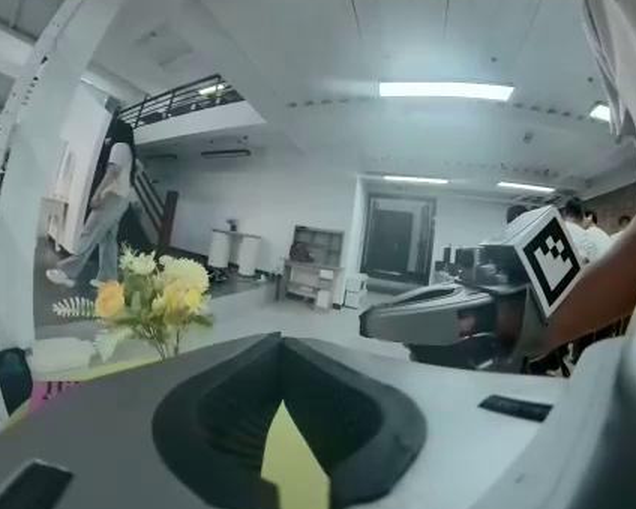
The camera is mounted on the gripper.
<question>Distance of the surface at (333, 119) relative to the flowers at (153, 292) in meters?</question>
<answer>Roughly 3.44 meters.</answer>
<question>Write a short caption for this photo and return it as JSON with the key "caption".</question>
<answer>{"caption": "A gripper's view of a bright indoor space with people in the background"}</answer>
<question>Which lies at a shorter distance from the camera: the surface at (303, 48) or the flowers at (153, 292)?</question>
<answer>The flowers at (153, 292).</answer>
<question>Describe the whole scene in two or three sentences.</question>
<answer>A wide-angle camera on a gripper looks out across a large white room with bright ceiling lights, a staircase and an upper level with a railing. Yellow and white flowers stand at the left, while a bare arm and a grey device with a black-and-white square marker are at the right. One person walks by on the left, and several others are gathered in the background on the right.</answer>
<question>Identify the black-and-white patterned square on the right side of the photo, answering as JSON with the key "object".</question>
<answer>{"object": "fiducial marker"}</answer>
